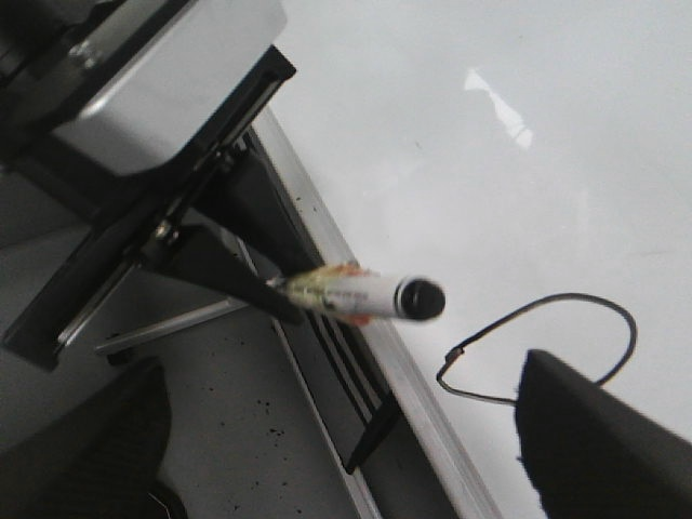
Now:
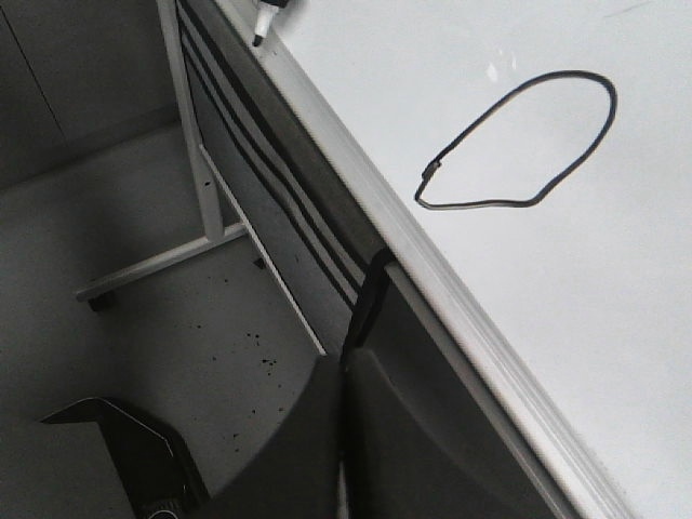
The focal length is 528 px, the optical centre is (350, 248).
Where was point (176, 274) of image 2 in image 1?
[194, 333]
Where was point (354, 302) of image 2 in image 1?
[368, 421]
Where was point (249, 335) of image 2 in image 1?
[259, 402]
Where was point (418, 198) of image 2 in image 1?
[440, 379]
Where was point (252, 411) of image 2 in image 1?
[255, 483]
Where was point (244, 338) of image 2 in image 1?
[254, 405]
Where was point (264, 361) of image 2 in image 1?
[272, 431]
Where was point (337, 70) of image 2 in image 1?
[371, 239]
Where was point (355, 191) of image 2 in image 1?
[379, 359]
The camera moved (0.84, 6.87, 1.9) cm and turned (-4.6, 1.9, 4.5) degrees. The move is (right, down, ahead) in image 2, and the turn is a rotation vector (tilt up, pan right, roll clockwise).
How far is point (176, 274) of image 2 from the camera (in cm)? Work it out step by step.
In image 1: (194, 333)
Lens distortion: small
Without the rotation = (194, 333) rotated by (4.6, -1.9, -4.5) degrees = (182, 303)
Shift in y = 303 − 274 = 29 px
Pixels from centre = 303 − 248 = 55 px
Depth = (focal length × move down − pixels from centre × move ahead) / shift = (528 × 6.87 − 55 × 1.9) / 29 = (3627.36 − 104.5) / 29 = 3522.86 / 29 = 121.5 cm
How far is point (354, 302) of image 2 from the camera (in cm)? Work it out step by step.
In image 1: (368, 421)
Lens distortion: small
Without the rotation = (368, 421) rotated by (4.6, -1.9, -4.5) degrees = (362, 374)
Shift in y = 374 − 302 = 72 px
Pixels from centre = 374 − 248 = 126 px
Depth = (focal length × move down − pixels from centre × move ahead) / shift = (528 × 6.87 − 126 × 1.9) / 72 = (3627.36 − 239.4) / 72 = 3387.96 / 72 = 47.1 cm
